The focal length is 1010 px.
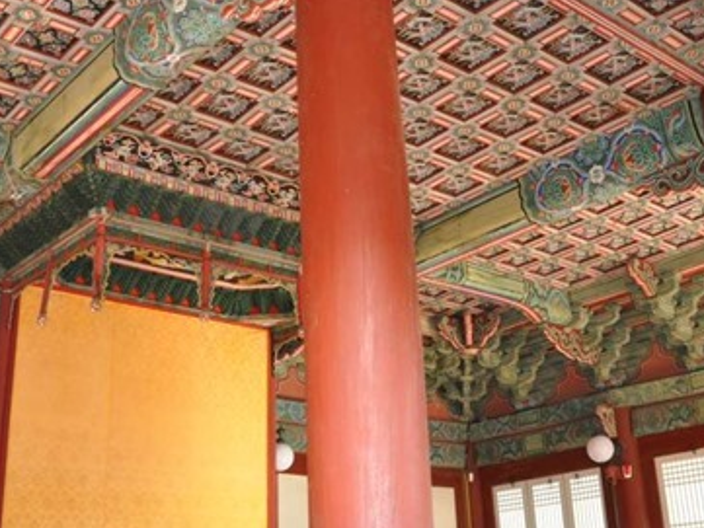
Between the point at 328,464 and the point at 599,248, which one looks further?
the point at 599,248

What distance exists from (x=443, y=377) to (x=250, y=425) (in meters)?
3.65

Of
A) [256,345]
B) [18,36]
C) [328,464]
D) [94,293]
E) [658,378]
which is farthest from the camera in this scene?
[658,378]

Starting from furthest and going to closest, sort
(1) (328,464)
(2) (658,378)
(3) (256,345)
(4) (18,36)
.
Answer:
(2) (658,378) > (3) (256,345) > (4) (18,36) > (1) (328,464)

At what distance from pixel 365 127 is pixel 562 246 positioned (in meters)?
5.04

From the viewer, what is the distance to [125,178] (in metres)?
5.78

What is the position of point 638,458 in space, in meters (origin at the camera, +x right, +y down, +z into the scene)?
(2.42, 1.64, 8.76)

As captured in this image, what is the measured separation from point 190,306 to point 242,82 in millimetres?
1962

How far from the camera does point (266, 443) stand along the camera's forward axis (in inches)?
267

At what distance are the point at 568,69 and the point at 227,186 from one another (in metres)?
2.17

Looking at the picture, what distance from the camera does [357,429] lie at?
2.61 metres

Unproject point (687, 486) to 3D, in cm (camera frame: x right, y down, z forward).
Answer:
(274, 181, 851)

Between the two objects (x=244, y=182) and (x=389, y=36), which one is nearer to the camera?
(x=389, y=36)

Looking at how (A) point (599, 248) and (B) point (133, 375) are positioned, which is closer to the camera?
(B) point (133, 375)

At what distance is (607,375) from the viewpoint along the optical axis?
29.4 feet

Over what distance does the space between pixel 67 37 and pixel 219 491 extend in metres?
3.08

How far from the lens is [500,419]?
392 inches

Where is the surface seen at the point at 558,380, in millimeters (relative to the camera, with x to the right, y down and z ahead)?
(1911, 1079, 9552)

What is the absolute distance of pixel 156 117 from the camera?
553 centimetres

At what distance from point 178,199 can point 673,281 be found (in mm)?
4078

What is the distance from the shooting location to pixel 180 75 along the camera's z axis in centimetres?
502

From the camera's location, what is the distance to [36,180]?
5471 mm

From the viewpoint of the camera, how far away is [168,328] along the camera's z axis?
21.5 ft
